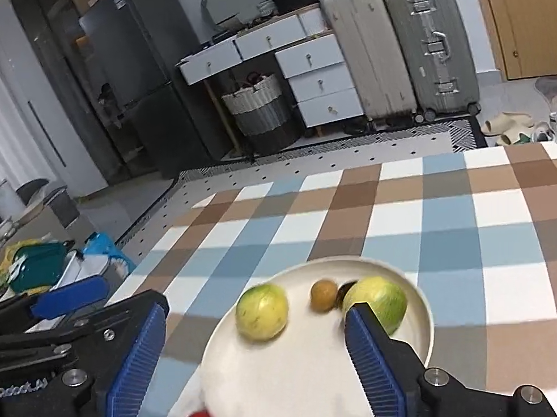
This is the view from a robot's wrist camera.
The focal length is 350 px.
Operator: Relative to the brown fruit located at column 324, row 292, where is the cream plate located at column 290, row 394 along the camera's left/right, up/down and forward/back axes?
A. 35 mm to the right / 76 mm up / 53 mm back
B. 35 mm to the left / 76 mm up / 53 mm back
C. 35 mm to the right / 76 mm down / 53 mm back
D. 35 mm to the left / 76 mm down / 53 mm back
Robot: D. 35 mm to the left / 76 mm down / 53 mm back
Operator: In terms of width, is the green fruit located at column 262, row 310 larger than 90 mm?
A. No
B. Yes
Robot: A. No
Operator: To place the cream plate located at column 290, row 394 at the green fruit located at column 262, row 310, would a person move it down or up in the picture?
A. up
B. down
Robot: A. up
